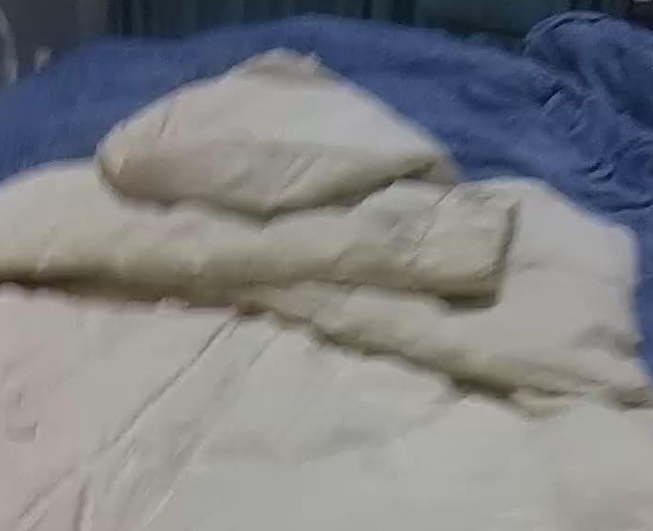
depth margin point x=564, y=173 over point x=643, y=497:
511 millimetres
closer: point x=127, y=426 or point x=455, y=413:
Point x=127, y=426
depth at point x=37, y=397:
246 millimetres
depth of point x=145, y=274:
359 millimetres
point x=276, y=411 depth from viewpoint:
250 millimetres
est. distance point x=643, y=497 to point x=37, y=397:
265 millimetres
